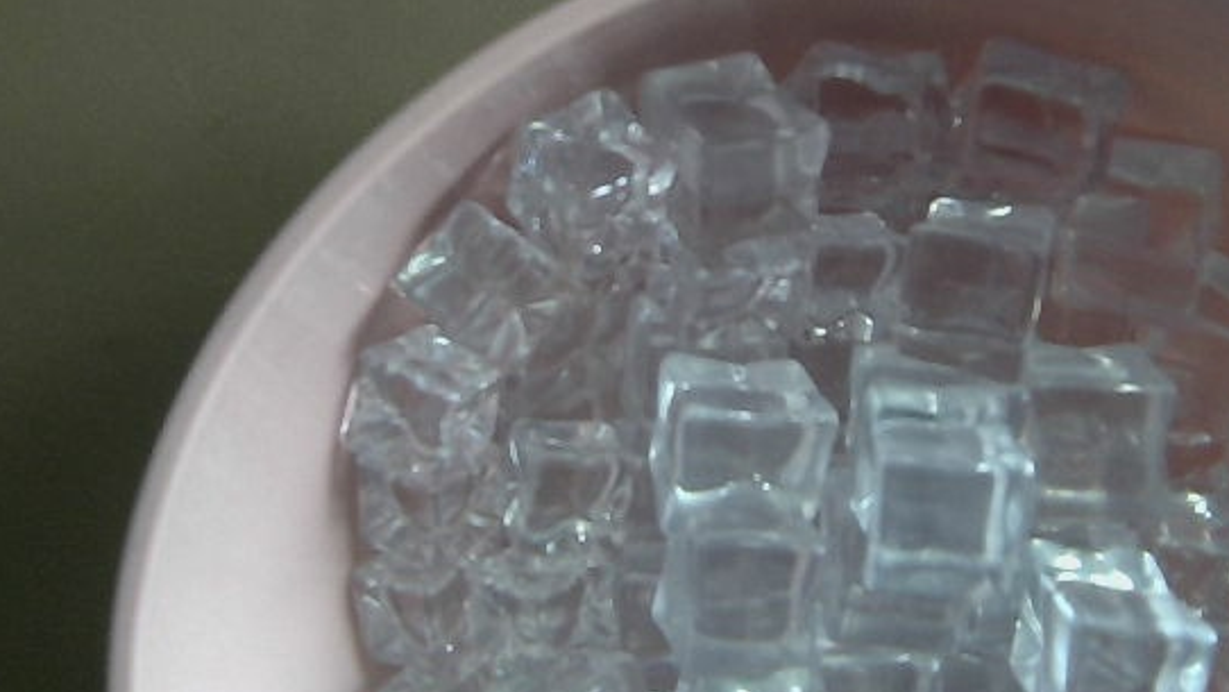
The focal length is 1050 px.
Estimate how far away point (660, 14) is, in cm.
12.7
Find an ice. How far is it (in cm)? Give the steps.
Location: (747, 146)
Opposite edges: (715, 59), (768, 233)
Apparent span = √((768 − 715)² + (233 − 59)²) = 182 px
Actual span ≈ 2.8 cm
Distance from the camera = focal length × actual span ÷ apparent span = 1050 × 2.8 ÷ 182 = 16.2 cm
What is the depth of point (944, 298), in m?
0.168
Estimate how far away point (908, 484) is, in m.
0.161
